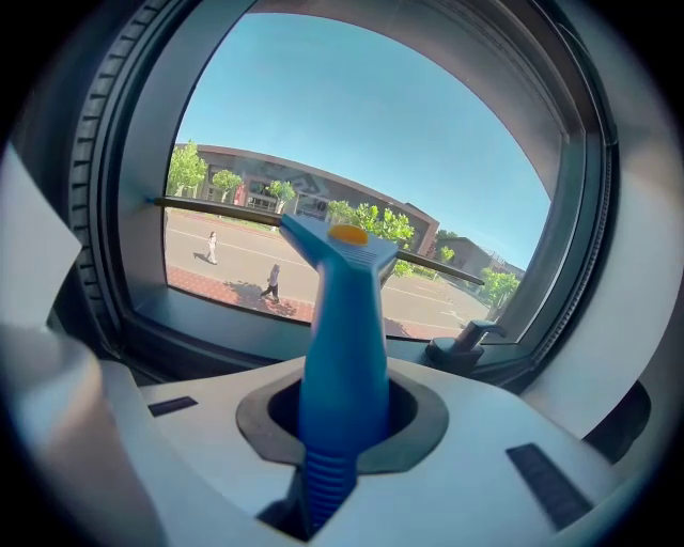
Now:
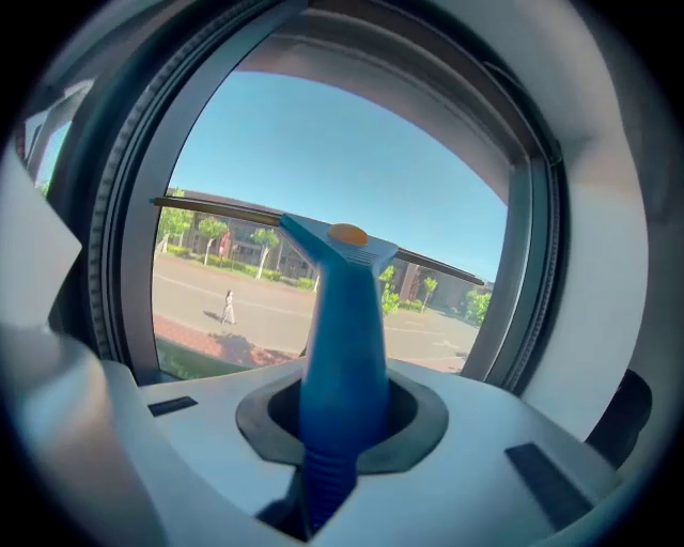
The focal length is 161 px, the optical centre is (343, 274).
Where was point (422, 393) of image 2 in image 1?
on the gripper
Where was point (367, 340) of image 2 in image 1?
on the gripper
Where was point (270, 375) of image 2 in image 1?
on the gripper
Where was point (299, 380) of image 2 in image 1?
on the gripper
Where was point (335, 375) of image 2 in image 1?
on the gripper
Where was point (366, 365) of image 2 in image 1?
on the gripper
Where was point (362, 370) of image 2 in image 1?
on the gripper
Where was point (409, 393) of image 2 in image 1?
on the gripper
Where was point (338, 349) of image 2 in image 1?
on the gripper
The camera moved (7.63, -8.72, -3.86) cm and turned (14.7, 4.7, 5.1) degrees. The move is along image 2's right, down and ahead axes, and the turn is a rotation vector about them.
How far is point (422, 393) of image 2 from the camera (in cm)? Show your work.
In image 1: it moves with the camera, so can't triangulate
Estimated depth ≈ 5.6 cm
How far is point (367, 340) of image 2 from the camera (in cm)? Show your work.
In image 1: it moves with the camera, so can't triangulate
Estimated depth ≈ 7.1 cm
